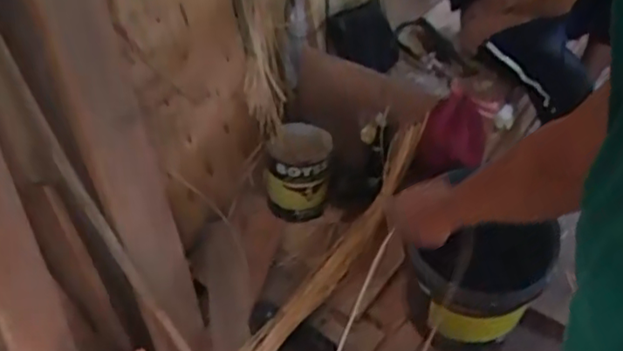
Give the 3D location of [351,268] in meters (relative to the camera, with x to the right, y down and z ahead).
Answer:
(0.087, 0.205, 1.375)

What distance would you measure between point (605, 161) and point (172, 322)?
1.05m

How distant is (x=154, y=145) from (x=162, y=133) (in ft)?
0.10

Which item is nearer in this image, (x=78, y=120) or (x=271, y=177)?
(x=78, y=120)

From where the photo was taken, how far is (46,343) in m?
1.07

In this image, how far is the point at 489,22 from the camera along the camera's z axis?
1.50 m

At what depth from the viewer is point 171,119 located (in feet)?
4.04

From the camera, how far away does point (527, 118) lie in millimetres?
1706

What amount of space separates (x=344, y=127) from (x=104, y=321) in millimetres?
657

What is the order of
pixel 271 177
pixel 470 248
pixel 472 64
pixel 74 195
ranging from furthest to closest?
pixel 472 64, pixel 271 177, pixel 74 195, pixel 470 248

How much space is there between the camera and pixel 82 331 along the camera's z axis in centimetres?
109.9

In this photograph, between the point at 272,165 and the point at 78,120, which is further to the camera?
the point at 272,165

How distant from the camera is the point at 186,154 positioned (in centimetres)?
130.7

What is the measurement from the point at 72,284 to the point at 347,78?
733 millimetres

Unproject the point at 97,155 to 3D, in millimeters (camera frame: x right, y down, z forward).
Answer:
(-376, -34, 1096)

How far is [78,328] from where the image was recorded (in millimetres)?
1095

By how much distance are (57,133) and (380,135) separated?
703 millimetres

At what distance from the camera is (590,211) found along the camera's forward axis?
11.41 inches

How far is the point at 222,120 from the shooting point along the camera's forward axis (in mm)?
1401

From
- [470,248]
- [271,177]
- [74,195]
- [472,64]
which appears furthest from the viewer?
[472,64]

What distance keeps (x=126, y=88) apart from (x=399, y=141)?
63.2 centimetres

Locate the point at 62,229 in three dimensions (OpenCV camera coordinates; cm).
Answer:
(-42.2, 9.1, 105.8)

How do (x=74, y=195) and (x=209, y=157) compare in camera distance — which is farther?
(x=209, y=157)
